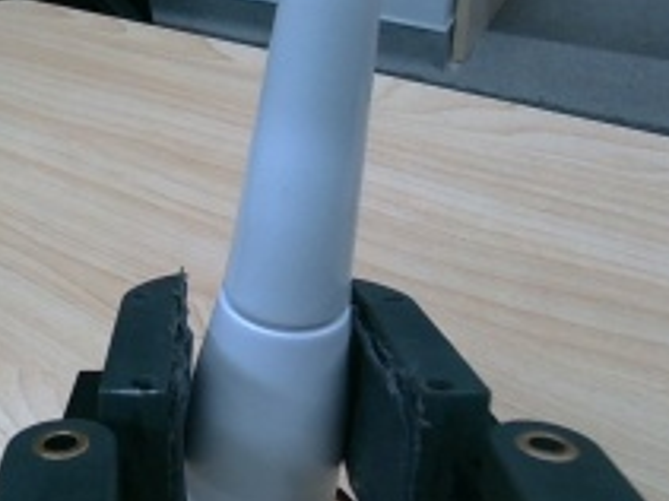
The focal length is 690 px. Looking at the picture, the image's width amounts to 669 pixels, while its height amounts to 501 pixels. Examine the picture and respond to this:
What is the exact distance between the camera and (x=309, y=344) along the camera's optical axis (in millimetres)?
86

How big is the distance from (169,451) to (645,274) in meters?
0.25

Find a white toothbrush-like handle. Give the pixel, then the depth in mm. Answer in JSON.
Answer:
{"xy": [290, 305], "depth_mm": 84}

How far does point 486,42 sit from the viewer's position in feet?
4.89

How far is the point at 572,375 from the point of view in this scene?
0.826 feet

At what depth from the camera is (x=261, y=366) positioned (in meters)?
0.09

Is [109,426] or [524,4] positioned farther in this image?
[524,4]

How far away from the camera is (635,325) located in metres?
0.27

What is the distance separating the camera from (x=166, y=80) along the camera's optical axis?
388mm

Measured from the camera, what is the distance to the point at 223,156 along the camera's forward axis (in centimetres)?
33.9

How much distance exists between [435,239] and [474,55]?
4.086ft

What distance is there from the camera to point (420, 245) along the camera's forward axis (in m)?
0.29

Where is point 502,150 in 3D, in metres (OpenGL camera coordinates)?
(0.073, 0.045, -0.335)

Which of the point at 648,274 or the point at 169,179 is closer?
the point at 648,274

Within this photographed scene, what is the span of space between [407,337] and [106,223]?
25.0cm

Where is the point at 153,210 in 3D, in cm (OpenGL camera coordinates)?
(-8.4, 1.9, -31.4)

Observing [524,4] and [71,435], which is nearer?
[71,435]

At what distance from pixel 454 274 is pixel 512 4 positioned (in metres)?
1.44
